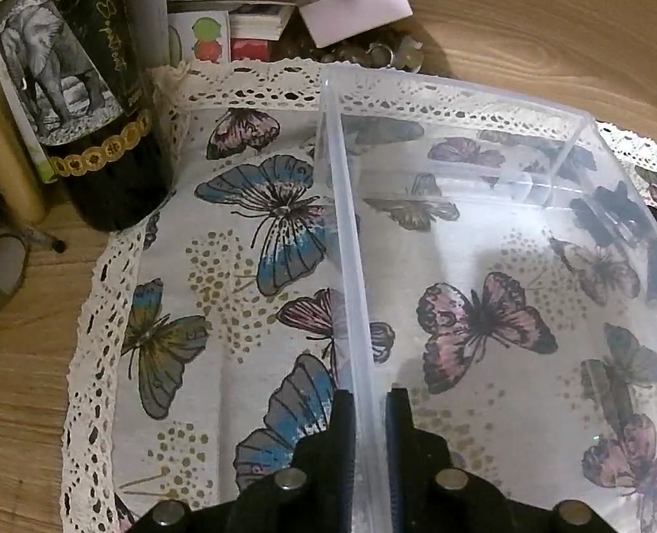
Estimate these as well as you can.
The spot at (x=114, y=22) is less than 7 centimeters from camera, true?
No.
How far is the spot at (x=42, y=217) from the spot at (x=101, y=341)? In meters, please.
My estimate is 0.120 meters.
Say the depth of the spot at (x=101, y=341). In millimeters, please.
It's 174 millimeters away.
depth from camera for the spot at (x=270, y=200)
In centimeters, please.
The depth is 22.3 centimeters.
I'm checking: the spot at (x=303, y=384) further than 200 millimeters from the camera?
No.
